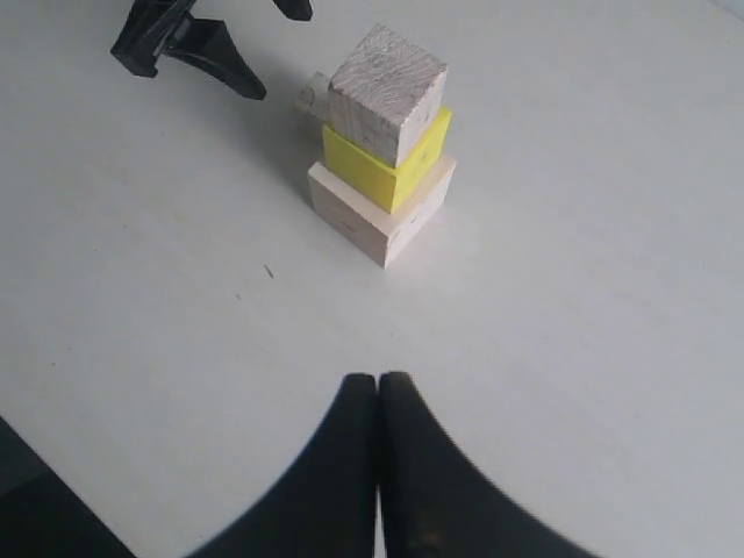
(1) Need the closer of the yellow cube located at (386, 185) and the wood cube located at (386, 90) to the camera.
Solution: wood cube
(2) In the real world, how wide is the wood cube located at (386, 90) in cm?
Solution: 6.4
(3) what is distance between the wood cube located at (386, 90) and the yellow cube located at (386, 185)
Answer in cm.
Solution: 7.4
